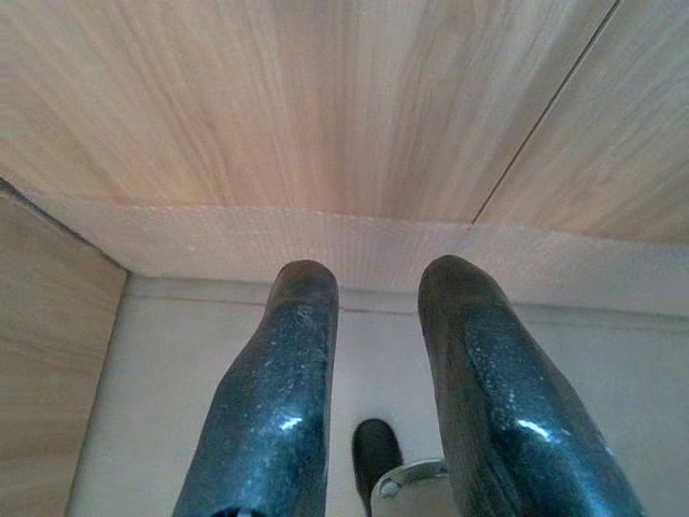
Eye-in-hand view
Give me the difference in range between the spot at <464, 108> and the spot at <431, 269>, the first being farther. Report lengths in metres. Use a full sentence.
The offset in depth of the spot at <464, 108> relative to the spot at <431, 269> is 0.195 m.
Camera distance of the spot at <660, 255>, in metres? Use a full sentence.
The spot at <660, 255> is at a depth of 0.479 m.
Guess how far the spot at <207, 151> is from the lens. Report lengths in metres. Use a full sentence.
The z-distance from the camera to the spot at <207, 151> is 0.355 m.
